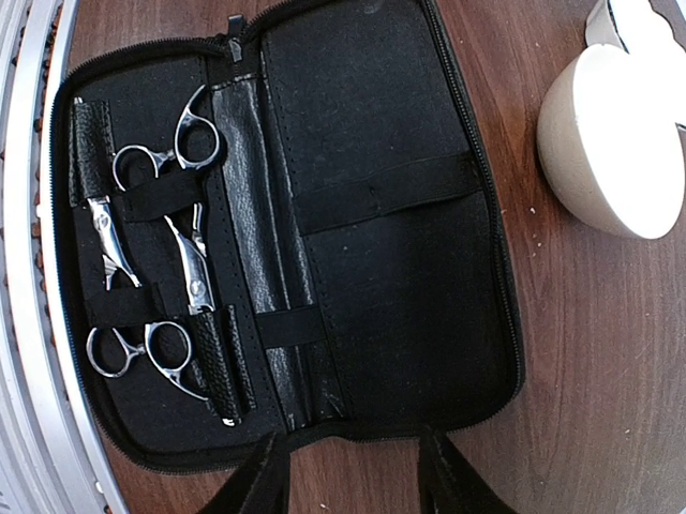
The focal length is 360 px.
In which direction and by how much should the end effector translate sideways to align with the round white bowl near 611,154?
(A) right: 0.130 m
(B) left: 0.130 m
A

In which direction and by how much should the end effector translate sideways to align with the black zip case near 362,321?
right: 0.005 m

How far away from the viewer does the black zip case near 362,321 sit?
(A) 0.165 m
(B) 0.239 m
A

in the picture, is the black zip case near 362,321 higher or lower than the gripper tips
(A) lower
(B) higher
B

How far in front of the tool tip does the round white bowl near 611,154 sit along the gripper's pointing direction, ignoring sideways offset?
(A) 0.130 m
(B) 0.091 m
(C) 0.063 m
B

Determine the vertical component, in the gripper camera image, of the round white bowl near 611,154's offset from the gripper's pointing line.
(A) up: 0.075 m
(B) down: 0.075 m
A

